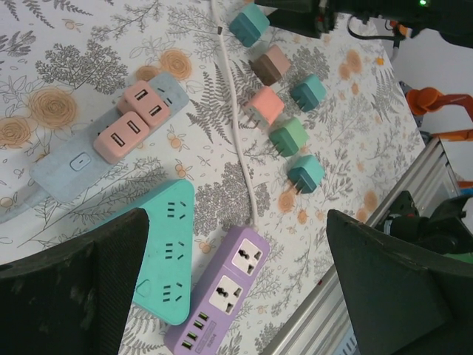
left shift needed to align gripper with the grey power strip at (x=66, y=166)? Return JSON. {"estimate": true}
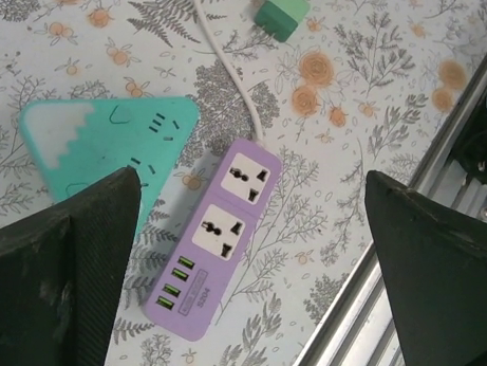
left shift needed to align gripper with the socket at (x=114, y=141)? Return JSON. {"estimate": true}
